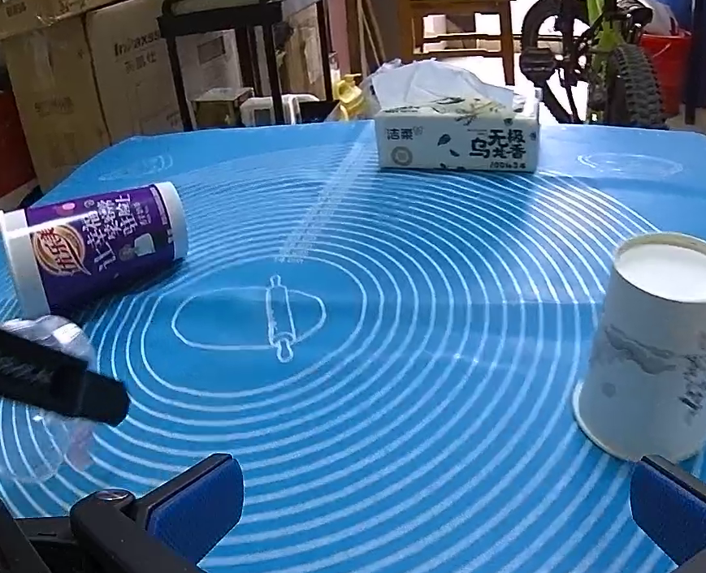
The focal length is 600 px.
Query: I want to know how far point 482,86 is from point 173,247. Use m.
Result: Approximately 0.272 metres.
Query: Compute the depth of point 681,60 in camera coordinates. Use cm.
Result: Approximately 173.8 centimetres.
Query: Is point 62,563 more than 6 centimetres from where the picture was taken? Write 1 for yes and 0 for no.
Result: 1
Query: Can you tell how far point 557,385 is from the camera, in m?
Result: Approximately 0.276 metres.
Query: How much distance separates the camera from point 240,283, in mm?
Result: Approximately 395 millimetres.
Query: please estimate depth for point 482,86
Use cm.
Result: Approximately 46.8 centimetres.
